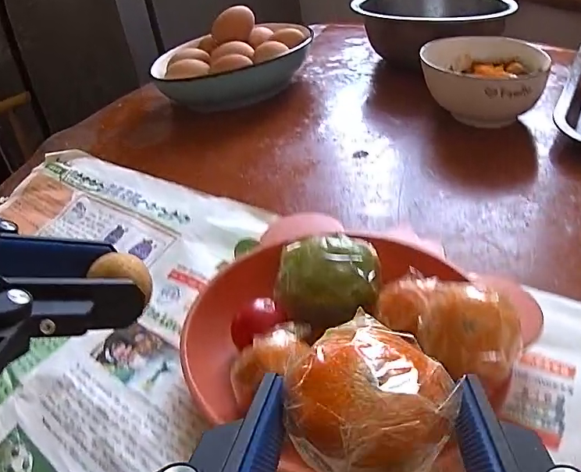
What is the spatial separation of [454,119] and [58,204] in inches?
14.52

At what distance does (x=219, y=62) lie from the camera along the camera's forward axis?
0.468 m

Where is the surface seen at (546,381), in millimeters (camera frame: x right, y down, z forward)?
(118, 68, 193)

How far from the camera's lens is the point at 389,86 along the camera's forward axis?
476mm

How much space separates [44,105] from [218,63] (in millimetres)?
890

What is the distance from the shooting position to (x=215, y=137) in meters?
0.449

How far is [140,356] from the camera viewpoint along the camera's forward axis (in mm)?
256

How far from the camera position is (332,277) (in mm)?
222

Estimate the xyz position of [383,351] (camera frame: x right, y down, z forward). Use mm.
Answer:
(22, 27, 110)

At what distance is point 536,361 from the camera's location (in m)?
0.203

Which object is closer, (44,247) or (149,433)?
(44,247)

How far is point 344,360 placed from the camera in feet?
0.359

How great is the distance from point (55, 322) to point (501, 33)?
484 millimetres

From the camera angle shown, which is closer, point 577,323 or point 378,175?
point 577,323

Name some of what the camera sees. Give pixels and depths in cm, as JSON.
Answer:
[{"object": "brown fruit", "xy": [122, 271], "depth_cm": 17.1}]

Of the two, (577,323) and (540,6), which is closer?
(577,323)

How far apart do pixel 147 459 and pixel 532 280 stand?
0.227 meters

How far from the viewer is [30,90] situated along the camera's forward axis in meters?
1.087
